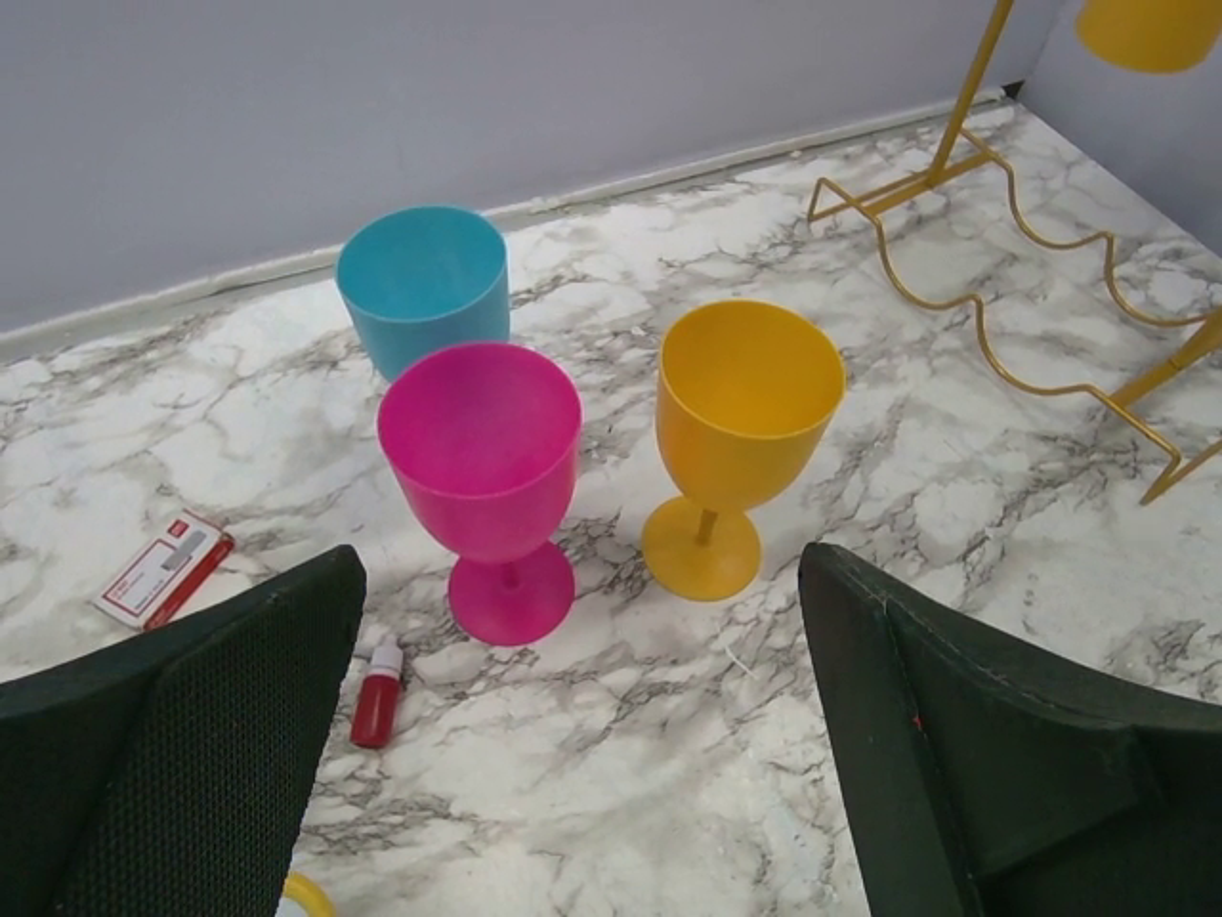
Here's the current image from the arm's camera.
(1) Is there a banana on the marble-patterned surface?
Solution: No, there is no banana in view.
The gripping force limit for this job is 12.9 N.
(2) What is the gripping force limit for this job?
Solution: The gripping force limit is 12.9 N.
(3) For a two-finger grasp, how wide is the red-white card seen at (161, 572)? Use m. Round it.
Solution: 0.04 m
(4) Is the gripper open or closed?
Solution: The gripper is open, with a wide gap between its two dark fingers.
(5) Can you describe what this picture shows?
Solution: Blue, pink and yellow goblet-like cups stand on a marble-patterned surface with a gold wire rack, a small red and white box and a little red bottle nearby, seen between two dark gripper fingers.
